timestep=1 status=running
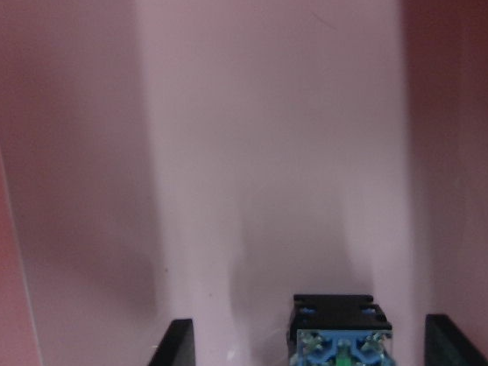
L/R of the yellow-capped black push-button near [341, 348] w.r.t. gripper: right
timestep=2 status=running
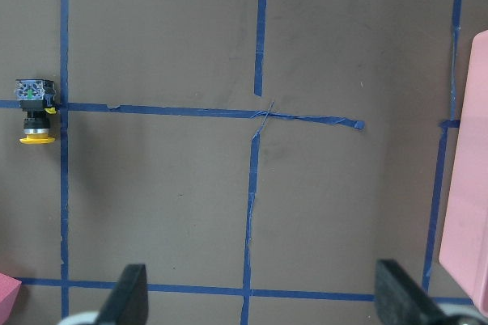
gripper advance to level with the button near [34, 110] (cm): 28.7
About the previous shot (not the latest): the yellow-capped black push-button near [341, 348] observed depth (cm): 13.8
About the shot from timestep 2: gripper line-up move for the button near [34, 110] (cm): left by 24.6 and up by 5.8
